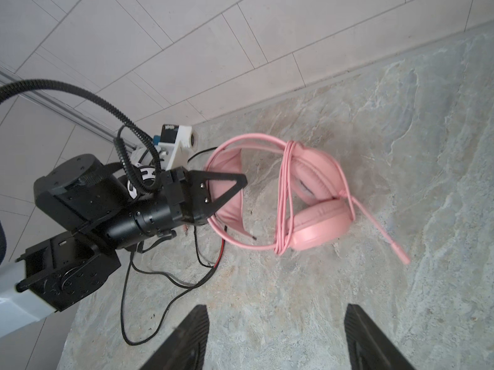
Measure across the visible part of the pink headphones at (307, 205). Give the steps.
Actual span ≈ 13.3 cm
Endpoints: (304, 249), (312, 148)
Span in the image = √((312 − 304)² + (249 − 148)²) = 101 px
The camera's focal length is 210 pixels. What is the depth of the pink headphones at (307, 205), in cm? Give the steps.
Depth = focal length × actual span ÷ span in the image = 210 × 13.3 ÷ 101 = 27.7 cm
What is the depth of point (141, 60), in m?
0.516
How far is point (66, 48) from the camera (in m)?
0.505
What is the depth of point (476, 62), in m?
0.347
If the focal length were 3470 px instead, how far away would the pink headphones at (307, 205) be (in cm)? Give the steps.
Depth = focal length × actual span ÷ span in the image = 3470 × 13.3 ÷ 101 = 456.9 cm
